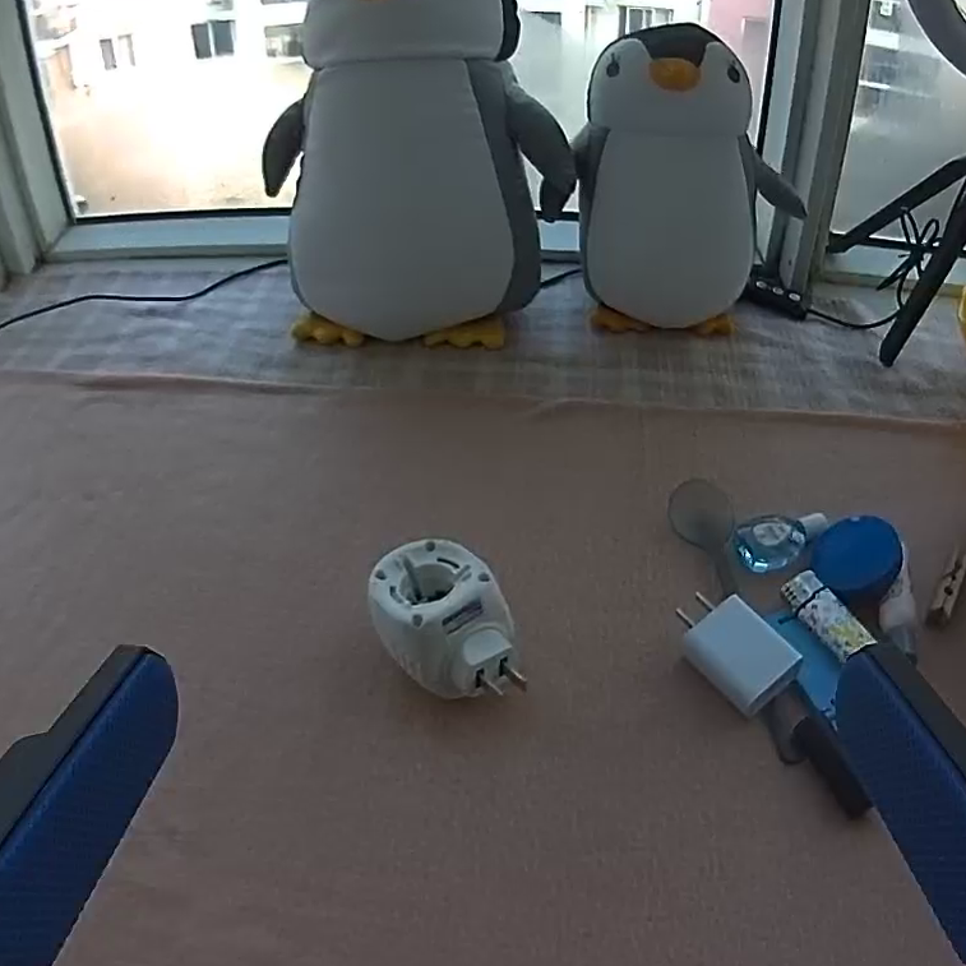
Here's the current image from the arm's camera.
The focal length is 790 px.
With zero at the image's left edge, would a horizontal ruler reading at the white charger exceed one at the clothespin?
No
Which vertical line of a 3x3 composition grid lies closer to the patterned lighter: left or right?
Right
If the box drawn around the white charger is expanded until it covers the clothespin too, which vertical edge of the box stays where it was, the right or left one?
Left
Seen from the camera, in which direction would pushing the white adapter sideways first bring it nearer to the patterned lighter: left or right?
Right
